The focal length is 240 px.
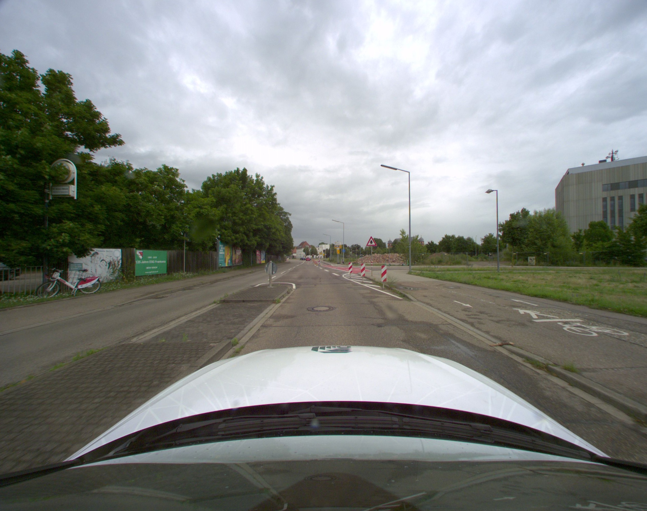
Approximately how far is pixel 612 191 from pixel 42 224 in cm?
10018

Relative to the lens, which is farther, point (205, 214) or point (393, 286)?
point (205, 214)

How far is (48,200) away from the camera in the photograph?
9.36 metres

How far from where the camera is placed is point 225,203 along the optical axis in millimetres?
25481

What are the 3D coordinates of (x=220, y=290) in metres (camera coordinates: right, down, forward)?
(-5.15, 1.71, 11.58)

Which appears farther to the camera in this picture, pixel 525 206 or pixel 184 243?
pixel 525 206

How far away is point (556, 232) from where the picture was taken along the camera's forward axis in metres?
36.0

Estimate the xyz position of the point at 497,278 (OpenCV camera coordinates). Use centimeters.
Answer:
(1017, 144, 1449)

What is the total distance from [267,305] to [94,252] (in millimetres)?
10135

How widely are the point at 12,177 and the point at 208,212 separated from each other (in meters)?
10.2

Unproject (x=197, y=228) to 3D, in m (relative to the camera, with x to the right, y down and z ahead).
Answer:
(-9.96, -1.90, 18.50)

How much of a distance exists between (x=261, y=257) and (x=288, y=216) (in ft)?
73.3

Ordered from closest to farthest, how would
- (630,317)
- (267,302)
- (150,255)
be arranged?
(630,317) < (267,302) < (150,255)

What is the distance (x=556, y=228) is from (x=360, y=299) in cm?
4219

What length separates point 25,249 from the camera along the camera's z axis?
8.35 meters

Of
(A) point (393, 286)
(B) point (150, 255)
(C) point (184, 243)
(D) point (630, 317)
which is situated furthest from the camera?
(C) point (184, 243)

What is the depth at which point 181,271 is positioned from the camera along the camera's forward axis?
16.6 m

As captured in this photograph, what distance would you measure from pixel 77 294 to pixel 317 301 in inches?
369

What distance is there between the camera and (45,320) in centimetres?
636

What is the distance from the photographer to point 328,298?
8.67m

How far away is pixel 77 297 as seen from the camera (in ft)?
29.1

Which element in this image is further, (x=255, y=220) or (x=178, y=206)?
(x=255, y=220)

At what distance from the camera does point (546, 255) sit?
35825 millimetres
